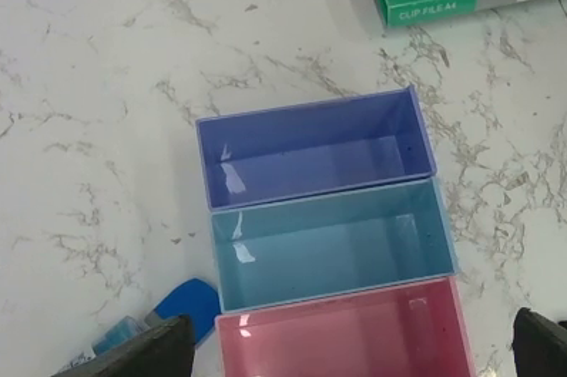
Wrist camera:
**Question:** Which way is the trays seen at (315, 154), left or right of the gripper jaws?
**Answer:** left

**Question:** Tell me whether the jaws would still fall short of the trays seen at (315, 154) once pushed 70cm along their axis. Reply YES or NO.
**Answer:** NO

